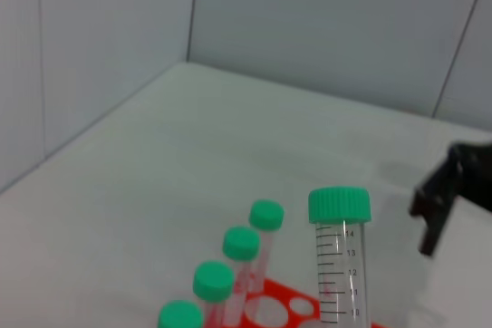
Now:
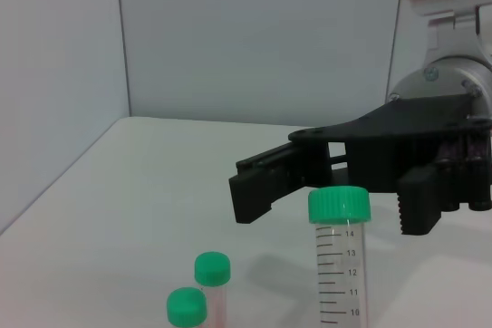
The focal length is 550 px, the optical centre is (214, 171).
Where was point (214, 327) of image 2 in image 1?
[255, 268]
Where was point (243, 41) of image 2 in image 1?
[311, 4]
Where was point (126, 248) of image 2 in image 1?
[172, 185]
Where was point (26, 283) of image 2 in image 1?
[79, 199]
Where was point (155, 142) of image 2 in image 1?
[207, 90]
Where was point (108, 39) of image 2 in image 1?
out of view
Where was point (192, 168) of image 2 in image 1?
[241, 121]
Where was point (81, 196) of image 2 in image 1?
[133, 128]
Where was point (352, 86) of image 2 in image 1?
[409, 67]
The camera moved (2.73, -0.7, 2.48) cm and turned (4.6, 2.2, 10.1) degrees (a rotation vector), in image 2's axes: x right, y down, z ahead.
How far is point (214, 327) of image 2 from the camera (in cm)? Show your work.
Same point in image 1: (255, 268)
Lens distortion: small
With the camera's turn undone = (255, 268) rotated by (-4.6, -2.2, -10.1) degrees = (255, 307)
Parallax in x = 255 − 214 = 41 px
Pixels from centre = 255 − 214 = 41 px
Depth = (focal length × move right − pixels from centre × move ahead) / parallax = (550 × 2.73 − 41 × 2.48) / 41 = (1501.5 − 101.68) / 41 = 1399.82 / 41 = 34.1 cm
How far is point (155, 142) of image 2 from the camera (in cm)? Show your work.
Same point in image 1: (207, 90)
Lens distortion: small
With the camera's turn undone = (207, 90) rotated by (-4.6, -2.2, -10.1) degrees = (176, 139)
Parallax in x = 176 − 155 = 21 px
Pixels from centre = 176 − 214 = -38 px
Depth = (focal length × move right − pixels from centre × move ahead) / parallax = (550 × 2.73 − (-38) × 2.48) / 21 = (1501.5 − (-94.24)) / 21 = 1595.74 / 21 = 76.0 cm
